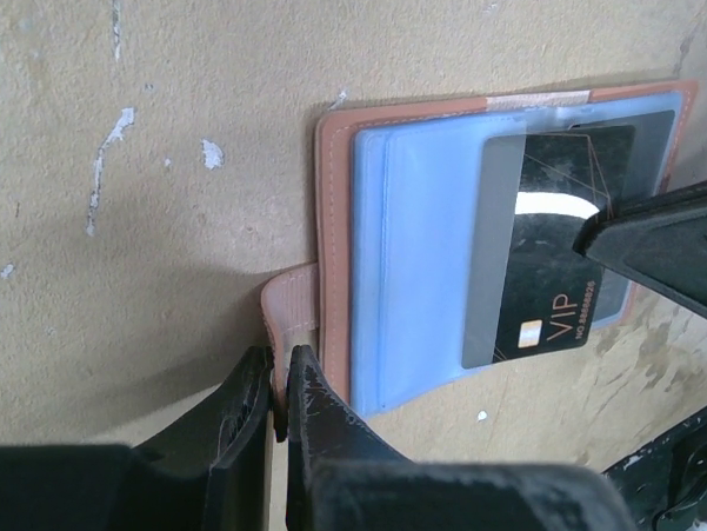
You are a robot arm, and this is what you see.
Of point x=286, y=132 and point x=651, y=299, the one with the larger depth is point x=651, y=299.
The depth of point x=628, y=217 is 18.1 cm.
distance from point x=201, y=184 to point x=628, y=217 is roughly 14.4 cm
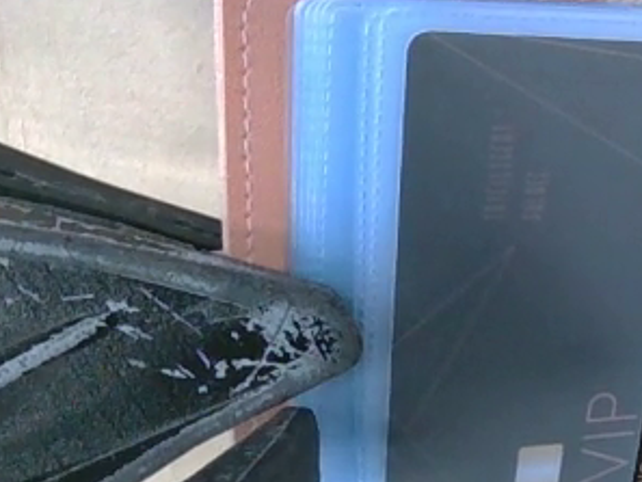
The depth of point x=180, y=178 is 24.6 cm.
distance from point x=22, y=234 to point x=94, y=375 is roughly 2.3 cm
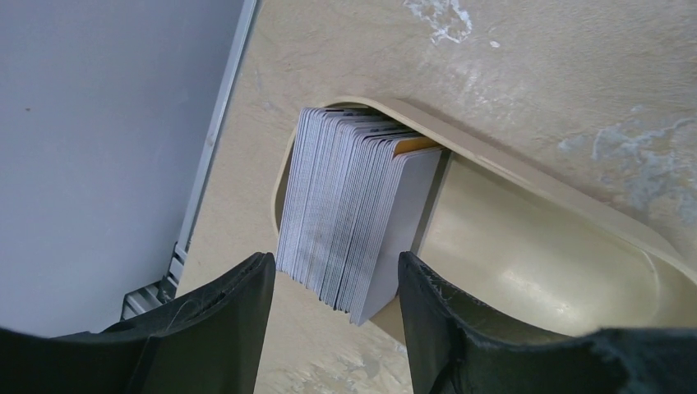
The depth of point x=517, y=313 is 18.5 cm.
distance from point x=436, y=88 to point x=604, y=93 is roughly 7.2 cm
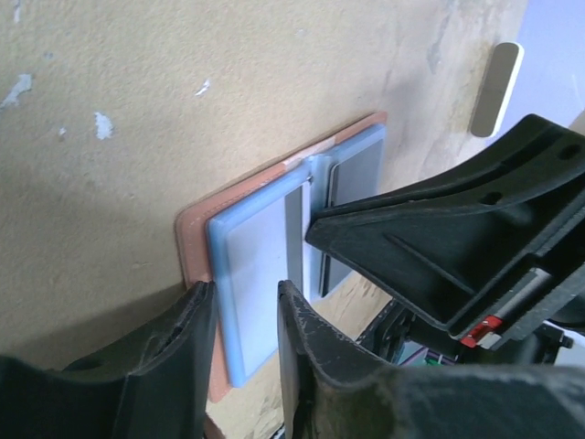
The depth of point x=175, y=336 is 8.7 cm.
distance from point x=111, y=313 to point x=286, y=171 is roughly 9.2 cm
